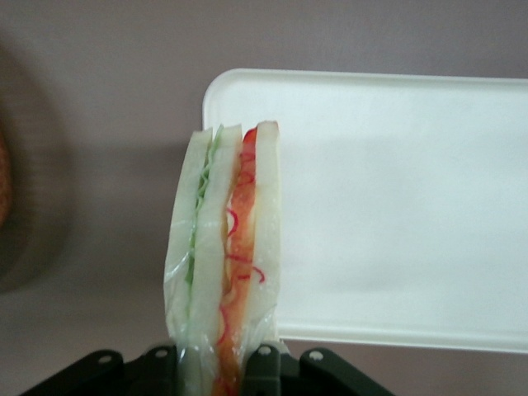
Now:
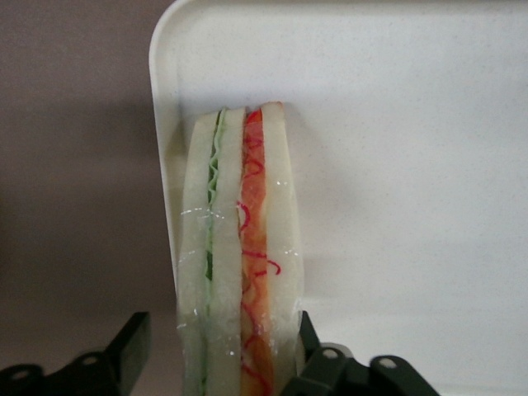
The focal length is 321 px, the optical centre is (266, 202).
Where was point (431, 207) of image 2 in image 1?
[367, 202]
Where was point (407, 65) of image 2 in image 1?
[349, 120]
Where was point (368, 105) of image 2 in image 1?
[328, 141]
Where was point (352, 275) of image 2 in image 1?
[320, 245]
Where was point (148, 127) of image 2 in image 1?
hidden
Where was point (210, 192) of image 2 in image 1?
moved
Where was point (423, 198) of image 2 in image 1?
[362, 196]
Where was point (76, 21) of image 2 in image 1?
[165, 88]
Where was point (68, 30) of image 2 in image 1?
[160, 92]
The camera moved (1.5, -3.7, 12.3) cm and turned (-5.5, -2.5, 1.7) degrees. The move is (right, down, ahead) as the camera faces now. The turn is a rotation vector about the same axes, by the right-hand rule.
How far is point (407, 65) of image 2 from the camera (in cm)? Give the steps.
Match in image 1: (349, 120)
Lens distortion: small
Corrected for the turn = (349, 120) rotated by (5.5, 2.5, -1.7) degrees = (364, 82)
Shift in x = 364 - 407 = -43 px
Pixels from centre = 364 - 266 = 98 px
Depth = (focal length · move right - pixels from centre · move ahead) / shift = (321 · 1.5 - 98 · 12.3) / (-43) = (481.5 - 1205.4) / (-43) = -723.9 / (-43) = 16.8 cm
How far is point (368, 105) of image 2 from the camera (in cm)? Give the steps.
Match in image 1: (328, 141)
Lens distortion: small
Corrected for the turn = (328, 141) rotated by (5.5, 2.5, -1.7) degrees = (342, 106)
Shift in x = 342 - 368 = -26 px
Pixels from centre = 342 - 266 = 76 px
Depth = (focal length · move right - pixels from centre · move ahead) / shift = (321 · 1.5 - 76 · 12.3) / (-26) = (481.5 - 934.8) / (-26) = -453.3 / (-26) = 17.4 cm
